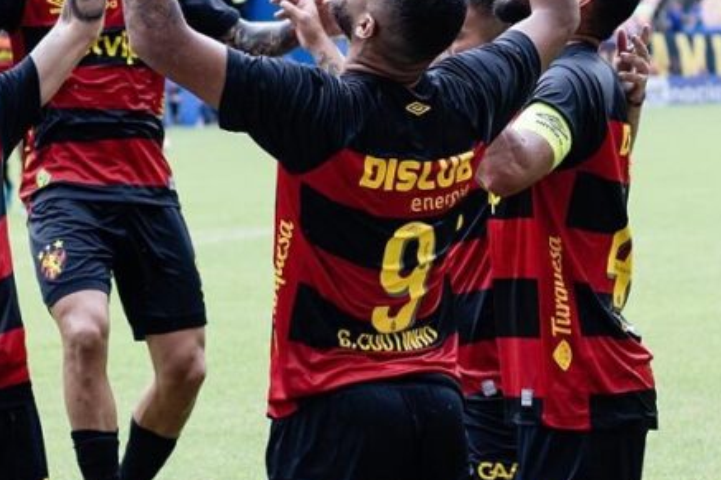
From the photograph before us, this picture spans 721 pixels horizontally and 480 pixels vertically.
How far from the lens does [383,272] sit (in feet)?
18.7

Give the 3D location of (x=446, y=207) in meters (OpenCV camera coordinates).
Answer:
(0.24, -0.09, 5.74)

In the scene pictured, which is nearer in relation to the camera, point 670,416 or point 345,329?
point 345,329

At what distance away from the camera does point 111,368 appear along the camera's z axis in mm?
12800

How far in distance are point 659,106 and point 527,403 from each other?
4183cm

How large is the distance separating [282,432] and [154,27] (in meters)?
1.27

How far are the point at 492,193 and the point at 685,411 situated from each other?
16.0 feet

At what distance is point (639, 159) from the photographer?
29554 mm

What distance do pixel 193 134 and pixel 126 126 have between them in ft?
120

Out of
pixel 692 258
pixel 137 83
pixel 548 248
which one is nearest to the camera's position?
pixel 548 248

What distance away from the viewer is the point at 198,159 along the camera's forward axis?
34650 millimetres

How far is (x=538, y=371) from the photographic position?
6387 mm

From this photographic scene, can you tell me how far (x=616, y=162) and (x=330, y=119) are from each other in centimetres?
133

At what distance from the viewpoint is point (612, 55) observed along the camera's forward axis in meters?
6.60

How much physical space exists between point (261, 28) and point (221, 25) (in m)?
0.27

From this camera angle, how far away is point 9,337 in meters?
7.06

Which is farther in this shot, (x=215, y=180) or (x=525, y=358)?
(x=215, y=180)

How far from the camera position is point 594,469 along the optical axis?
20.7ft

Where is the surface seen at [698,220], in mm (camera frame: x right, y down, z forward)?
(3426, -201, 20637)

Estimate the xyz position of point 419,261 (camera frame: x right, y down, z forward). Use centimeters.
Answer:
(17, 6, 574)

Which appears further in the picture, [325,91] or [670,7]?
[670,7]

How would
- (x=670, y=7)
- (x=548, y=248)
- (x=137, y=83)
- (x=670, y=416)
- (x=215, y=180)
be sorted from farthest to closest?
(x=670, y=7)
(x=215, y=180)
(x=670, y=416)
(x=137, y=83)
(x=548, y=248)

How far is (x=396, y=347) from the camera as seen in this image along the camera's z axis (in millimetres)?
5765
